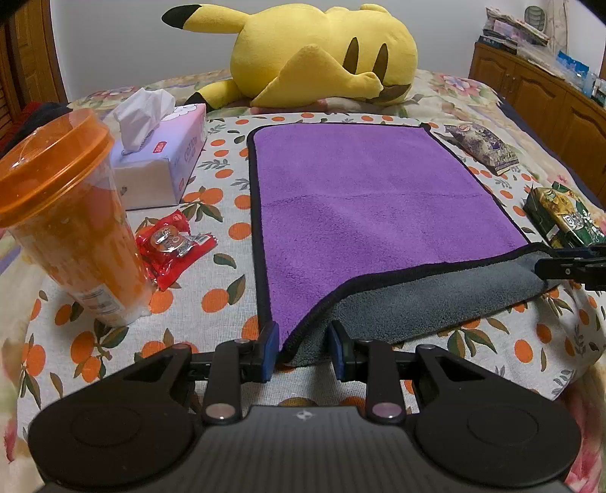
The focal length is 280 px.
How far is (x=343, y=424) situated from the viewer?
5.5cm

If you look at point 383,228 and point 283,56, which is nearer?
point 383,228

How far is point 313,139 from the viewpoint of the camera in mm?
350

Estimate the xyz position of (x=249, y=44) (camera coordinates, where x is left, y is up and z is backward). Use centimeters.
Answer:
(10.3, 39.4, -38.9)

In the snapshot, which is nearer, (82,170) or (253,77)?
(82,170)

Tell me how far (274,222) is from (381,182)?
5.20 inches

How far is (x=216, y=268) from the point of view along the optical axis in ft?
0.69

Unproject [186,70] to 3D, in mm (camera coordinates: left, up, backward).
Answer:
(664, 1062, -1186)

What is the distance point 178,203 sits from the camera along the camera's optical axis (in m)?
0.26

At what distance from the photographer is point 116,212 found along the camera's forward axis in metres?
0.13

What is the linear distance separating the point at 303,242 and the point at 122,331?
0.516 feet

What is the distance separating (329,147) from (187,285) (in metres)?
0.25

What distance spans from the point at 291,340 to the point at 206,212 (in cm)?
15.9

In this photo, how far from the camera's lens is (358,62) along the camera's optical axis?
1.428 feet

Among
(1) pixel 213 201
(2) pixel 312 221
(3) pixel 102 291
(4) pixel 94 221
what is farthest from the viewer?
(1) pixel 213 201

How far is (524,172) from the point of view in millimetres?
377

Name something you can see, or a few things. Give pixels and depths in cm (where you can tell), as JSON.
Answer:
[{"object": "orange-print cloth", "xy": [212, 300], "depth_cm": 19.2}, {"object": "orange lidded cup", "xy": [64, 216]}, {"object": "yellow plush toy", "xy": [318, 57], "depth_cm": 35.5}, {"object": "purple snack bag", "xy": [485, 148], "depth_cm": 35.7}, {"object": "green noodle pack", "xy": [564, 216]}, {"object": "towel", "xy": [364, 197], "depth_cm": 26.9}]

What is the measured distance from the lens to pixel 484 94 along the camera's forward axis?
2.354 feet
